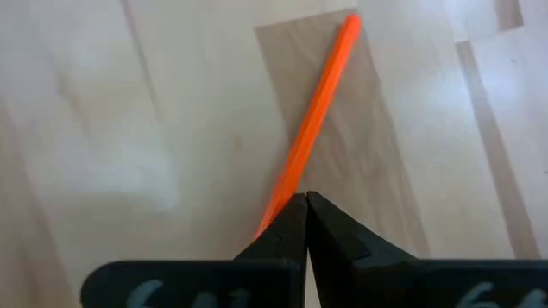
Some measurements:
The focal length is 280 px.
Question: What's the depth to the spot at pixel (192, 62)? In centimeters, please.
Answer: 10.1 cm.

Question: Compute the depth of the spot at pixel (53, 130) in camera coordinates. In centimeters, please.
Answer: Roughly 9.3 cm.

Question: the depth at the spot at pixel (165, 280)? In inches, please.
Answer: The camera is 1.4 in from the spot at pixel (165, 280).

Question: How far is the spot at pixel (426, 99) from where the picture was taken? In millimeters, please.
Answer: About 118 mm.

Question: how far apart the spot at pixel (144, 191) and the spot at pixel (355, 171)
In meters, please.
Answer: I'd say 0.079 m.

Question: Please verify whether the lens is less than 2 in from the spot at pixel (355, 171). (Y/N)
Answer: N

